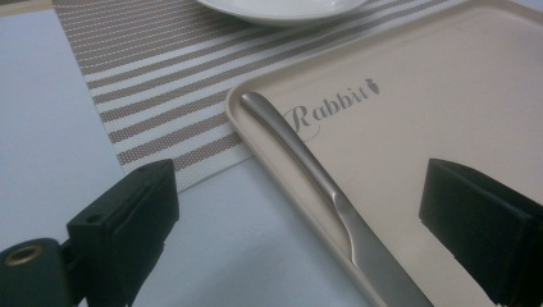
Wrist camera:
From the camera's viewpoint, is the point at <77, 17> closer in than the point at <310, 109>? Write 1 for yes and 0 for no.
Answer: 0
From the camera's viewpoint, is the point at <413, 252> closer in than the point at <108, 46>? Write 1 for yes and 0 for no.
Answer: 1
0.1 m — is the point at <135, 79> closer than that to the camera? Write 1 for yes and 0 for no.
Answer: 0
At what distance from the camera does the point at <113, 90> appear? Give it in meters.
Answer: 0.222 m
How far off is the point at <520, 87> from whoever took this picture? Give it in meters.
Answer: 0.244 m
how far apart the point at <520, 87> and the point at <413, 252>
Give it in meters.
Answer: 0.206 m
